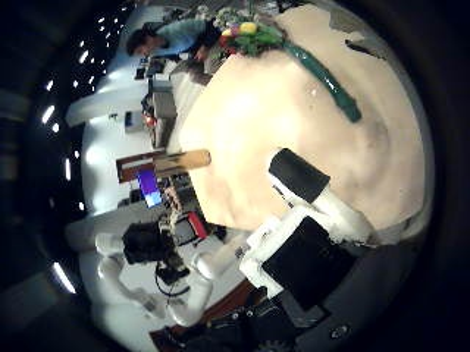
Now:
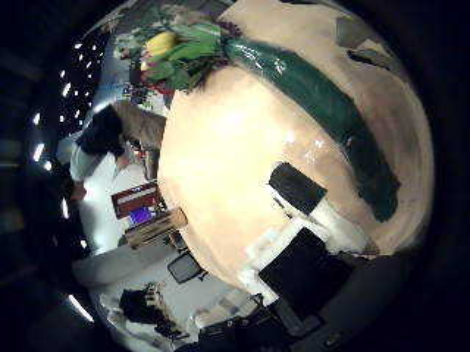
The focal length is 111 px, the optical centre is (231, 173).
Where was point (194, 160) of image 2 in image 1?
[239, 99]
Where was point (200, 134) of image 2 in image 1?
[250, 81]
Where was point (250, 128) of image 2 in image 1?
[286, 79]
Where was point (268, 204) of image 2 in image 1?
[292, 118]
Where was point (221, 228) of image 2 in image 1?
[251, 149]
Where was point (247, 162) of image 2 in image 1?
[282, 95]
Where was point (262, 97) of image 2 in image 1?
[294, 66]
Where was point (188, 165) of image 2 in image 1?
[232, 103]
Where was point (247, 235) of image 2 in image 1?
[275, 146]
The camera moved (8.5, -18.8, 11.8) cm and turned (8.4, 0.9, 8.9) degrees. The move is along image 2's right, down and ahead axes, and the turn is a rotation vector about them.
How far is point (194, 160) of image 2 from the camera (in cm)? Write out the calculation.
Match in image 1: (239, 99)
Lens distortion: too large to triangulate
Depth by eye ≈ 28.7 cm
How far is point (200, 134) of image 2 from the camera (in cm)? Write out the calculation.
Match in image 1: (250, 81)
Lens distortion: too large to triangulate
Depth by eye ≈ 24.2 cm
